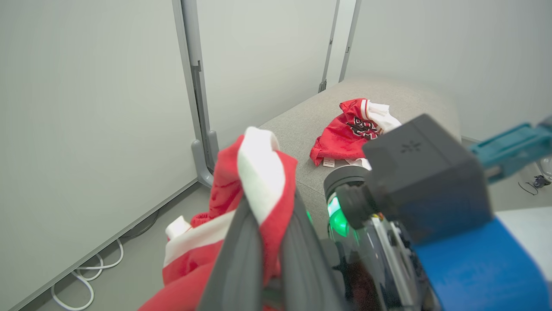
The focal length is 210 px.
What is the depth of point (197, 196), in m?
0.850
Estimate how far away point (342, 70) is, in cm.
138.8
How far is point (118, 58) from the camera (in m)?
0.468
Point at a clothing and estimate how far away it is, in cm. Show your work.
Pixel: (365, 121)
Edges: (314, 163), (381, 104)
Span in pixels = sqrt((381 - 314)^2 + (163 - 104)^2) = 89 px
Real span ≈ 20.7 cm
Depth = focal length * real span / span in pixels = 210 * 20.7 / 89 = 48.8 cm
